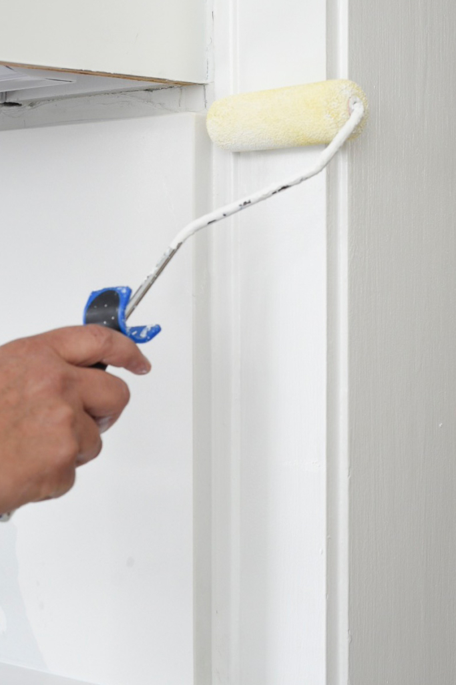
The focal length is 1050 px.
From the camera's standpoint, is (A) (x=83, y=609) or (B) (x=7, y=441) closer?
(B) (x=7, y=441)

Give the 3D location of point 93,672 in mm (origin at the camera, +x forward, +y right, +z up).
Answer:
(896, -113, -277)

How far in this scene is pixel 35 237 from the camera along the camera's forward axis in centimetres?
92

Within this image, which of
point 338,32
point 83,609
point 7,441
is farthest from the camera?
point 83,609

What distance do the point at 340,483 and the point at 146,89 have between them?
0.35m

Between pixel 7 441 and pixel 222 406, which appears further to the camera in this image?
pixel 222 406

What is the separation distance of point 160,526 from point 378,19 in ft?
1.41

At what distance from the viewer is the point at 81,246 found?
0.89 m

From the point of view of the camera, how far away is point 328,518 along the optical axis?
772mm

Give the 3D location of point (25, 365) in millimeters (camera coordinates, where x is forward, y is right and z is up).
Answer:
(616, -119, -13)

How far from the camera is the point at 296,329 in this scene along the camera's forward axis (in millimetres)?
781

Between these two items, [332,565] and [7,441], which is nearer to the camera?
[7,441]

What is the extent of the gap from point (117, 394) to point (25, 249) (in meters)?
0.32

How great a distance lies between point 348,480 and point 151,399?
173 millimetres

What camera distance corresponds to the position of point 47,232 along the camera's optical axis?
91cm

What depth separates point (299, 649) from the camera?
0.79 metres

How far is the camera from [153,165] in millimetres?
838

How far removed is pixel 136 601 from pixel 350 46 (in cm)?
47

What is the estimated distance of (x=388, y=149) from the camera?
0.80m

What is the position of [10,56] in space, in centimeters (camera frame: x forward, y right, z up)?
(70, -15, 19)

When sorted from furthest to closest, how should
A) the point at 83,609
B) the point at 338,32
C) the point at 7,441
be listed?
the point at 83,609, the point at 338,32, the point at 7,441

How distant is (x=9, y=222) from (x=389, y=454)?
1.30ft

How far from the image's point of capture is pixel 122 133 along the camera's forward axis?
2.82 feet
